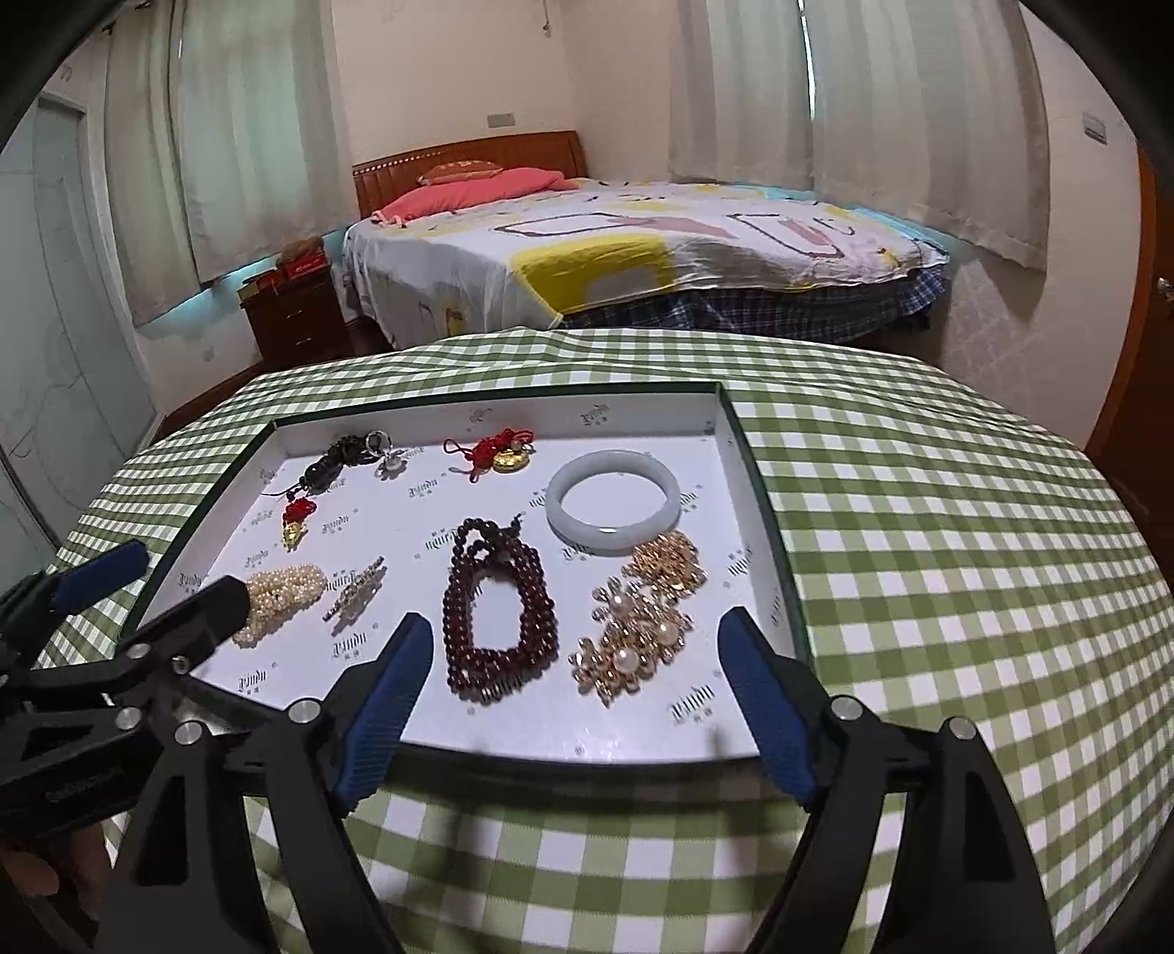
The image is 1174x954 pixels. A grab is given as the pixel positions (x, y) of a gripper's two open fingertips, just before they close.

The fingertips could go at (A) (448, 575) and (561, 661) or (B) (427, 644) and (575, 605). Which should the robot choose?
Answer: B

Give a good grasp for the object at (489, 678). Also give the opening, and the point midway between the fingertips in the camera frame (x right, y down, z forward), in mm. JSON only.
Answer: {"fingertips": [[420, 627], [581, 601]], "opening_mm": 71, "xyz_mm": [-32, 48, 186]}

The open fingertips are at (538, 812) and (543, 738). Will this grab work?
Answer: Yes

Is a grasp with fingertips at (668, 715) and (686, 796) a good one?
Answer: No

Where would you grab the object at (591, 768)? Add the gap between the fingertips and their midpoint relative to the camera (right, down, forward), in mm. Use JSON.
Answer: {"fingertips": [[511, 810], [512, 739]], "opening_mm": 26, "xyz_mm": [-20, 91, 130]}

